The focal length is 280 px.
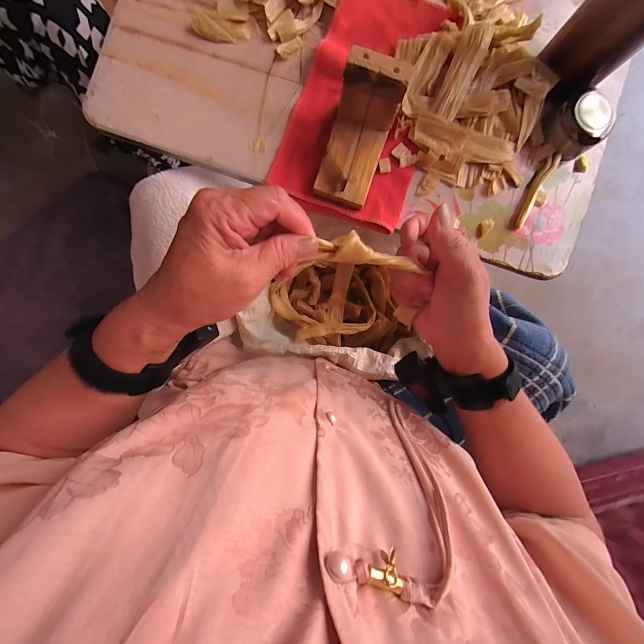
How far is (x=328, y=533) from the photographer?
14.3 cm

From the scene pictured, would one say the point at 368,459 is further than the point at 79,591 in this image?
Yes

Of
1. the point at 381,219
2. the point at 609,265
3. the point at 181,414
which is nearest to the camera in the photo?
the point at 181,414

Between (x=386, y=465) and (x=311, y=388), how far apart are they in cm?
8.6

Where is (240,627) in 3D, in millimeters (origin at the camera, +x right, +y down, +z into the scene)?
(-31, 118, 107)

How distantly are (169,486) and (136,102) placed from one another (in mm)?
401

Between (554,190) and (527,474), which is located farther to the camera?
(554,190)

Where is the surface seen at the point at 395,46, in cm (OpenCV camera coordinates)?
(8.6, -32.1, 32.4)

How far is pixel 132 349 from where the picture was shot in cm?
18.2

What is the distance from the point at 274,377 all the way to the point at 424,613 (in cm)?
17.6

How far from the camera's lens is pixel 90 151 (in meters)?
0.761

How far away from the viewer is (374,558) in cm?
14.5

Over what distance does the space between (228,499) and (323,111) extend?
1.252 feet

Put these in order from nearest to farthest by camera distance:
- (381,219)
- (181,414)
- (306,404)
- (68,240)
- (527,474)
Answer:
(181,414) → (306,404) → (527,474) → (381,219) → (68,240)

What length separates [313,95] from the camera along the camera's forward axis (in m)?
0.322

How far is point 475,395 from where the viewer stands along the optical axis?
25.0 cm

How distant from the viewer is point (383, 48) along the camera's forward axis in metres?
0.329

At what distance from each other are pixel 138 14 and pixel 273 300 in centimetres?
35.9

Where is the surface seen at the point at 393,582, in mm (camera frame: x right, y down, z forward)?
(34, 125, 133)

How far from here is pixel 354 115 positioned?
29.4cm

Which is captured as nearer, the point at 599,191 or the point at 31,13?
the point at 31,13

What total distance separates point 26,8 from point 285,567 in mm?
670

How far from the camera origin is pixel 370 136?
1.018 ft
